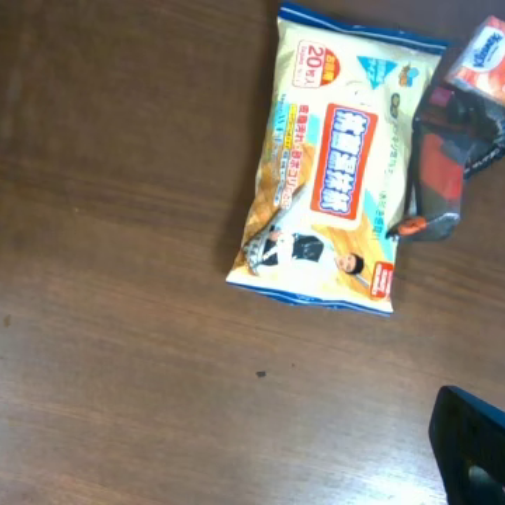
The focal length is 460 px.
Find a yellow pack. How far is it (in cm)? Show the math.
Position in the image: (355, 69)
Opposite edges: (306, 303), (363, 27)
Apparent span = √((363 − 306)² + (303 − 27)²) = 282 px
Actual span ≈ 22.3 cm
Depth = focal length × actual span / apparent span = 460 × 22.3 / 282 = 36.4 cm
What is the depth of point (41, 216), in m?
0.376
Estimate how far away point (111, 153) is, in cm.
37.7
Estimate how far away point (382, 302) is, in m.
0.362
